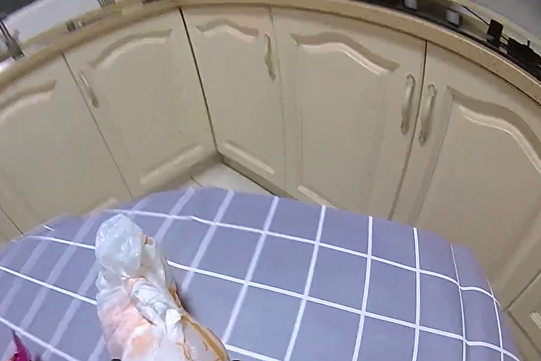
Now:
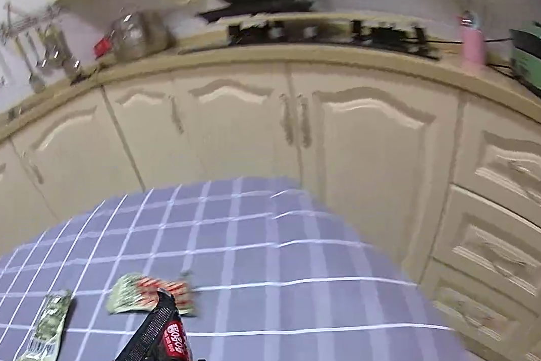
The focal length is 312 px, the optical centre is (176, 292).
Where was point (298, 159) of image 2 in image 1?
[407, 151]
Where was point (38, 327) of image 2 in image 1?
out of view
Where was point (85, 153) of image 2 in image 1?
[151, 79]
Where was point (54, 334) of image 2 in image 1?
out of view
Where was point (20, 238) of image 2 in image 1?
[64, 165]
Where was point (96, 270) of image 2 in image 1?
hidden
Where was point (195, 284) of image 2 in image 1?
out of view
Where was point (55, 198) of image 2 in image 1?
[110, 125]
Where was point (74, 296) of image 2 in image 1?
out of view
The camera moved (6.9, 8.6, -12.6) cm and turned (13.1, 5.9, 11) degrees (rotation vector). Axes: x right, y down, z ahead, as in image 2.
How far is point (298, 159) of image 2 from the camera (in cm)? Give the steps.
In image 1: (407, 151)
Lens distortion: too large to triangulate
Depth by eye ≈ 74.7 cm
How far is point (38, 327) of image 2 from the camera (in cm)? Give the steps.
In image 1: out of view, so can't triangulate
Depth by eye ≈ 24.4 cm
